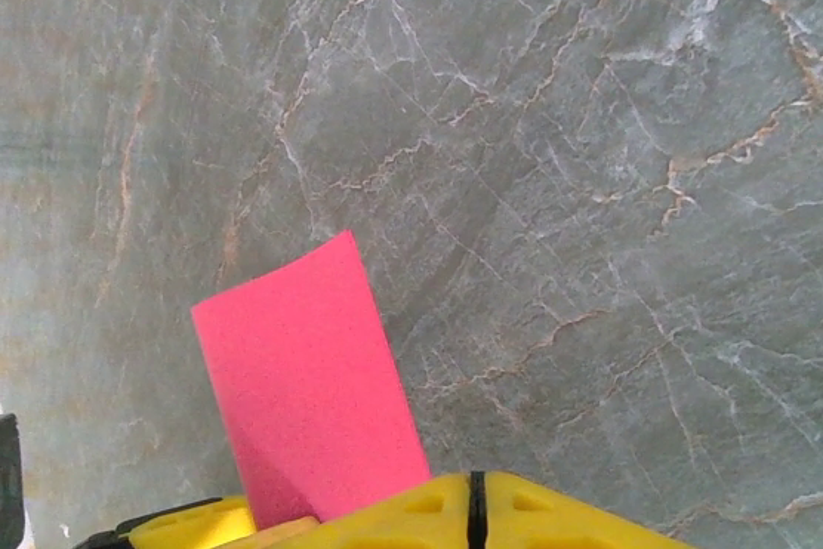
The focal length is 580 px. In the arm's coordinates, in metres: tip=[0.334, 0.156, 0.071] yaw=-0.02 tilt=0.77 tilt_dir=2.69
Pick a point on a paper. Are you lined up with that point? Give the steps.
Paper: at (304, 379)
Spot straight below the gripper: (638, 407)
Gap right in the picture ≈ -0.131 m
Gap up in the picture ≈ -0.020 m (measured in the arm's xy plane; from this camera angle, the point appears above the landing spot)
Picture right, in the arm's axes = (cos(yaw), sin(yaw)) = (cos(-0.02), sin(-0.02)) = (1.000, -0.020)
Picture up, in the arm's axes = (-sin(yaw), cos(yaw)) = (0.020, 1.000)
Move = gap right × picture right + gap up × picture up = -0.131 × (1.000, -0.020) + (-0.020) × (0.020, 1.000) = (-0.131, -0.017) m
Target = tip + move = (0.334, 0.156) + (-0.131, -0.017) = (0.203, 0.139) m
Distance to move = √((-0.131)² + (-0.017)²) = 0.132 m
Lined up (within 0.02 m)? 0.132 ≥ 0.02, so no
